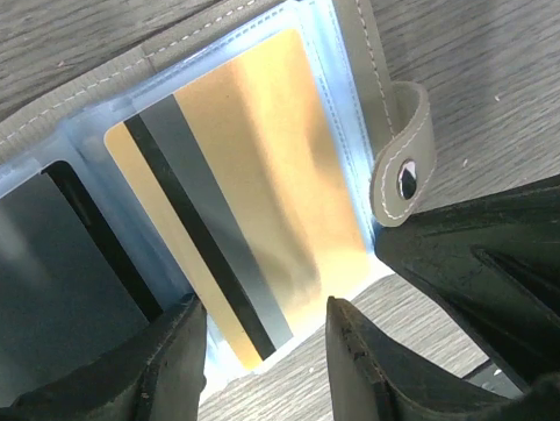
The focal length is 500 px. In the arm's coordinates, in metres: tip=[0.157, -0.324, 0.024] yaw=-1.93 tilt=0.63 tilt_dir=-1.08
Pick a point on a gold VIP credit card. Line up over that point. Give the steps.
Gold VIP credit card: at (227, 152)
Spot straight below the gripper: (260, 304)
Error right in the image ≈ -0.010 m
Error up in the image ≈ 0.046 m
Image right, in the arm's axes = (cos(yaw), sin(yaw)) = (cos(-1.93), sin(-1.93)) = (-0.352, -0.936)
Image up, in the arm's axes = (-sin(yaw), cos(yaw)) = (0.936, -0.352)
Move = error right × image right + error up × image up = -0.010 × (-0.352, -0.936) + 0.046 × (0.936, -0.352) = (0.047, -0.007) m
New position = tip + move = (0.157, -0.324) + (0.047, -0.007) = (0.204, -0.331) m
Length of the move = √(0.047² + (-0.007)²) = 0.048 m
Already lined up (within 0.02 m)? 0.048 ≥ 0.02, so no
